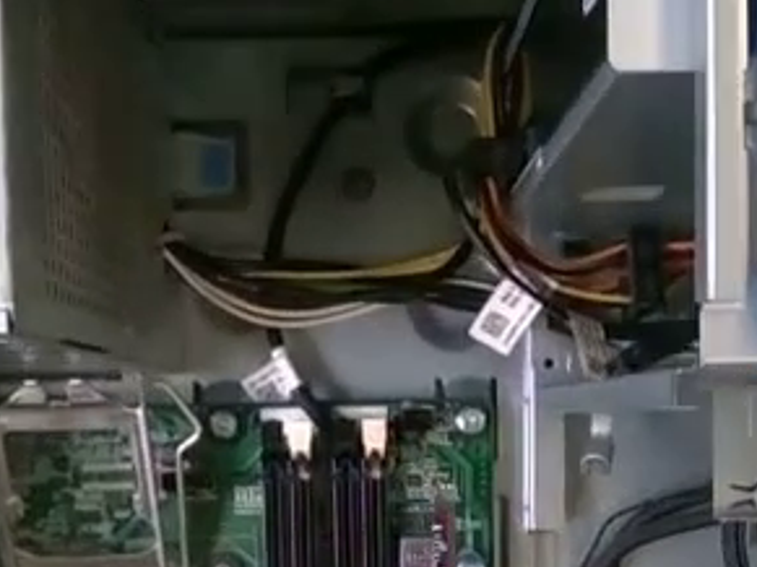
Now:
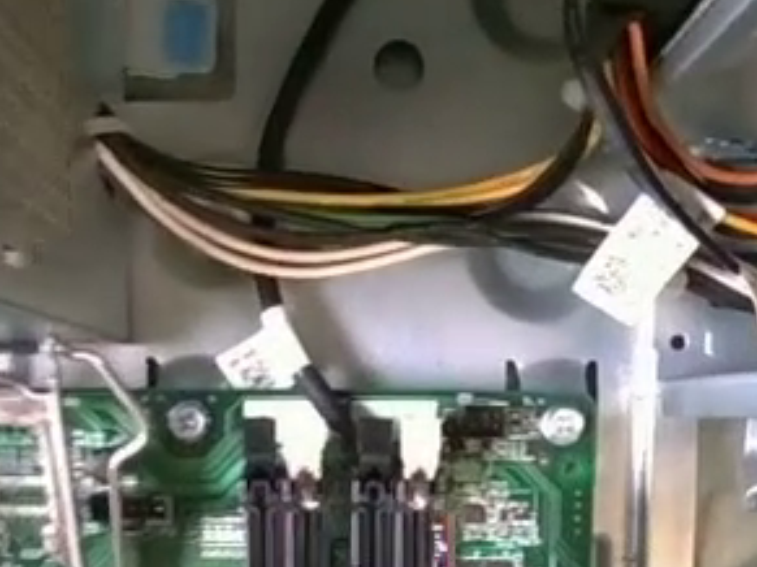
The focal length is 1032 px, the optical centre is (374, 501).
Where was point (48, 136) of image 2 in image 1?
[134, 248]
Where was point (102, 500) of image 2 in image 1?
[170, 477]
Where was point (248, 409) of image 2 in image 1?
[263, 415]
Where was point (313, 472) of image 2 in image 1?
[306, 454]
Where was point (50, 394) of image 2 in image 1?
[139, 408]
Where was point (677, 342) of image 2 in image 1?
[548, 363]
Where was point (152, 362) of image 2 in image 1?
[197, 384]
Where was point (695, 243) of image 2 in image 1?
[540, 305]
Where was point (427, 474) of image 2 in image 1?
[380, 454]
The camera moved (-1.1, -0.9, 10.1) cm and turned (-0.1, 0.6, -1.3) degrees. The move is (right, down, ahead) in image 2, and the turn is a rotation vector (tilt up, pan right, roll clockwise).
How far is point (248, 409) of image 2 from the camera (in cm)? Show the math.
In image 1: (263, 415)
Lens distortion: small
Corrected for the turn = (263, 415) rotated by (0.1, -0.6, 1.3) degrees = (254, 410)
Parallax in x = 254 - 248 = 6 px, too small to triangulate
Depth: about 19.5 cm
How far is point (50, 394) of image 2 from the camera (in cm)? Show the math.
In image 1: (139, 408)
Lens distortion: small
Corrected for the turn = (139, 408) rotated by (0.1, -0.6, 1.3) degrees = (130, 401)
Parallax in x = 130 - 50 = 80 px
Pixels from centre = 130 - 374 = -244 px
Depth = (focal length * move right - pixels from centre * move ahead) / parallax = (1032 * (-1.1) - (-244) * 10.1) / 80 = (-1135.2 - (-2464.4)) / 80 = 1329.2 / 80 = 16.6 cm
